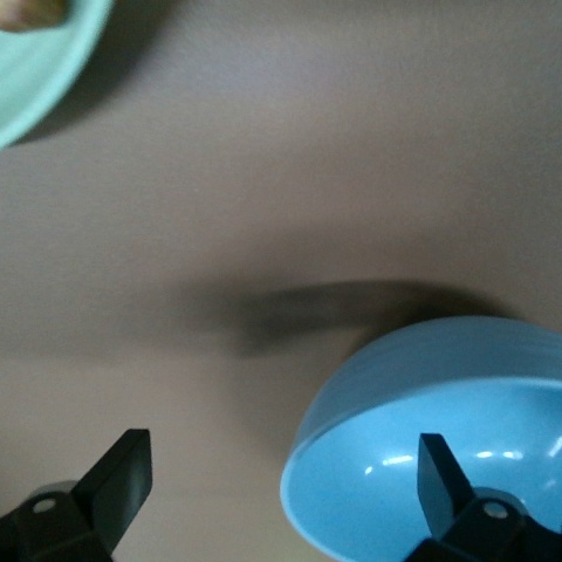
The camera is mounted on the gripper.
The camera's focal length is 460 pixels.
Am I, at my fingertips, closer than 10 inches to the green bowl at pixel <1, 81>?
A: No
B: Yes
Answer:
B: Yes
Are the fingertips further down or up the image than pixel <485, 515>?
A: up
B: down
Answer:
A: up
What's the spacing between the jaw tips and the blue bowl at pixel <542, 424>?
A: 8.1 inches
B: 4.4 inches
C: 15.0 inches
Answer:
B: 4.4 inches
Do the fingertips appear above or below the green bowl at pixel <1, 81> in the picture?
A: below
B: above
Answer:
A: below
